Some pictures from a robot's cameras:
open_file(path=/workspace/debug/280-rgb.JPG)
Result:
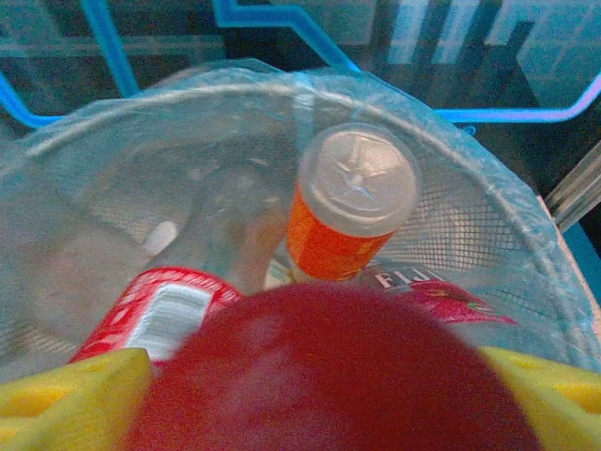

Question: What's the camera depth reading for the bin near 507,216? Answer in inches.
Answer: 6.3

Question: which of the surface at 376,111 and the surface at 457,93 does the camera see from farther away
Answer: surface at 457,93

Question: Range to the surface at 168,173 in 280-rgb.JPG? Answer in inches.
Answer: 8.7

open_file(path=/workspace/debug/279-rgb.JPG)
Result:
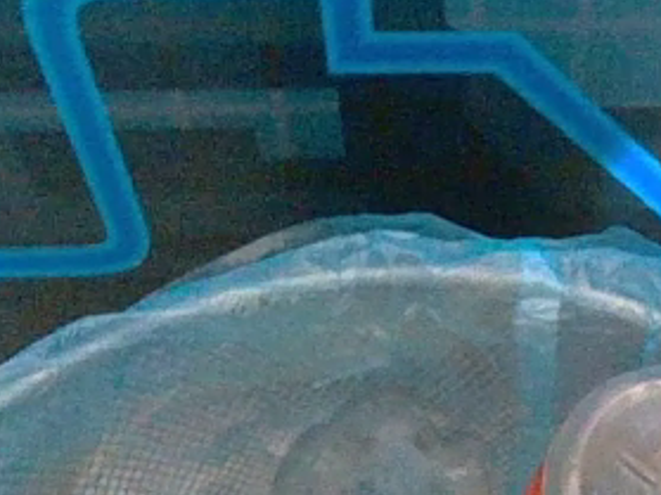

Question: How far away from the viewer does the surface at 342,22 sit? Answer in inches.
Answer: 13.3

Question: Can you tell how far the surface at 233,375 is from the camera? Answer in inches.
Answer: 9.3

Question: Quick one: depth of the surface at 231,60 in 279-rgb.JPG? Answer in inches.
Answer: 13.9

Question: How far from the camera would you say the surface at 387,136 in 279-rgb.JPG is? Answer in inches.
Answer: 14.6

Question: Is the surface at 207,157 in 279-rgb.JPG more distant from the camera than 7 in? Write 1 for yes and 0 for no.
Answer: 1

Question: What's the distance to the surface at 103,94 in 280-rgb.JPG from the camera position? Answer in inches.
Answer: 13.8

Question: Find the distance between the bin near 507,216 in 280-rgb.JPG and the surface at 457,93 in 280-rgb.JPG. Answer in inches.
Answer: 10.3

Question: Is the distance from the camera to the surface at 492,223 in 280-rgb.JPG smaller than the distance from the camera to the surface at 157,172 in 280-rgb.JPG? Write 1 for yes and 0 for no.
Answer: 1

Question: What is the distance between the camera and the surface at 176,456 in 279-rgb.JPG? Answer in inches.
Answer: 9.6

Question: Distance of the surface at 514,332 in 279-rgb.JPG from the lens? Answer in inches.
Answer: 8.8

